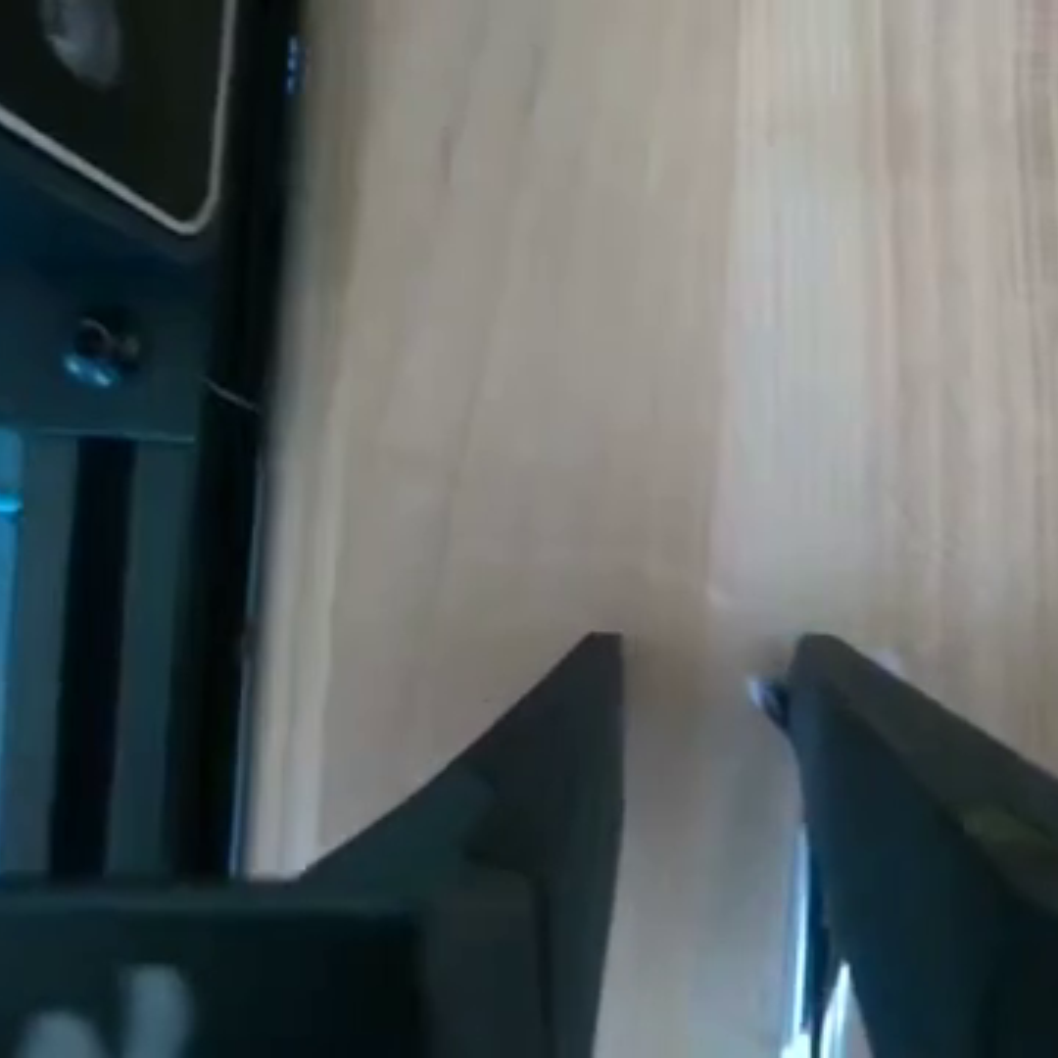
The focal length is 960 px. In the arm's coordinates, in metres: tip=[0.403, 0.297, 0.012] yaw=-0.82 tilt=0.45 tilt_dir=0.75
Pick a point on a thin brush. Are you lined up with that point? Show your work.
Thin brush: at (806, 941)
Spot straight below the gripper: (727, 692)
Gap right in the image ≈ 0.009 m
Gap up in the image ≈ -0.029 m
Image right, in the arm's axes = (cos(yaw), sin(yaw)) = (cos(-0.82), sin(-0.82)) = (0.682, -0.731)
Image up, in the arm's axes = (-sin(yaw), cos(yaw)) = (0.731, 0.682)
Move = gap right * image right + gap up * image up = 0.009 * (0.682, -0.731) + (-0.029) * (0.731, 0.682) = (-0.015, -0.026) m
New position = tip + move = (0.403, 0.297) + (-0.015, -0.026) = (0.388, 0.271) m
Distance to move = sqrt((-0.015)^2 + (-0.026)^2) = 0.030 m
Lined up (within 0.02 m)? 0.030 >= 0.02, so no
